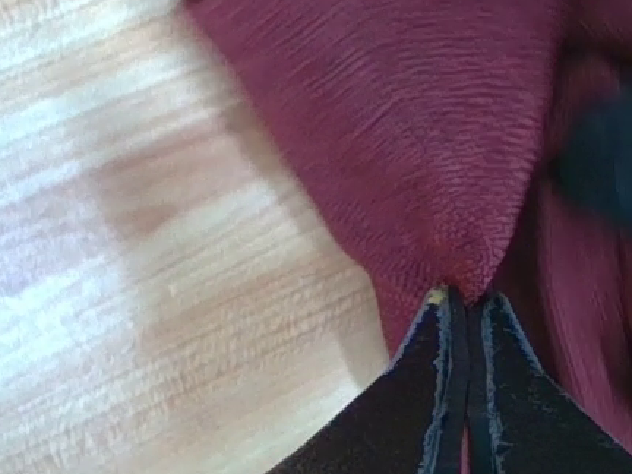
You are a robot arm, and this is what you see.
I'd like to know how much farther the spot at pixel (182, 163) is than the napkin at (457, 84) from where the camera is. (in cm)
I'd say 3.1 centimeters.

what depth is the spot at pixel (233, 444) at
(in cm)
I'd say 17.4 centimeters.

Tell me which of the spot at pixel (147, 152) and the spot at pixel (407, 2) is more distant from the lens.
It's the spot at pixel (147, 152).

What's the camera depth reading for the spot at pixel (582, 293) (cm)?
Roughly 15.6 centimeters from the viewpoint.

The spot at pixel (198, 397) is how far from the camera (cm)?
Somewhere near 17.2 centimeters.

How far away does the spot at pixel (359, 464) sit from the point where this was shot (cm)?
Approximately 8.4 centimeters.

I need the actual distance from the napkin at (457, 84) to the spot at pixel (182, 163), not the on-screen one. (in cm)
About 5.3 centimeters apart.

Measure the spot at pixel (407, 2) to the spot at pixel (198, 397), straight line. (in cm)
They're about 7.9 centimeters apart.

